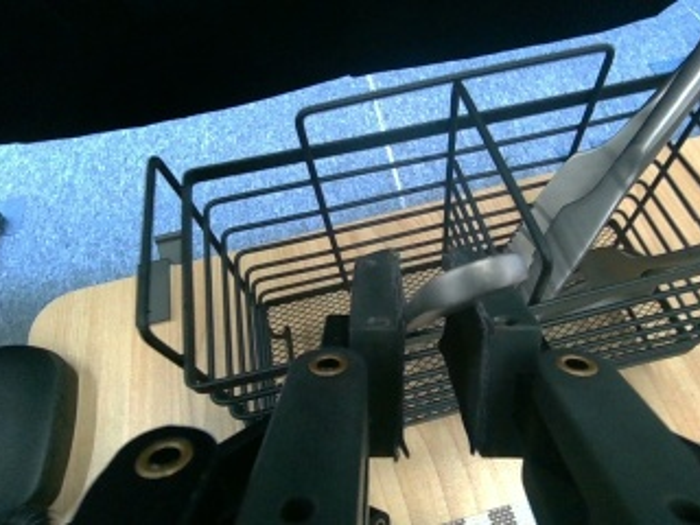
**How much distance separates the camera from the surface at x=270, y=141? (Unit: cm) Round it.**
The surface at x=270, y=141 sits about 127 cm away.

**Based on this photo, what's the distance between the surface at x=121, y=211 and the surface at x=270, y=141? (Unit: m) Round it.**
Close to 0.41 m.

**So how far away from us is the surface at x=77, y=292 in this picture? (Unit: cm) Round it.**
It's 31 cm away.

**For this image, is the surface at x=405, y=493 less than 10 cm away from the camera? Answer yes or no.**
no

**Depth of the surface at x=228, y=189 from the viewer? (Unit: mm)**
1199 mm from the camera.

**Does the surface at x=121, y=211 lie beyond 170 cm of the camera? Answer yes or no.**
no

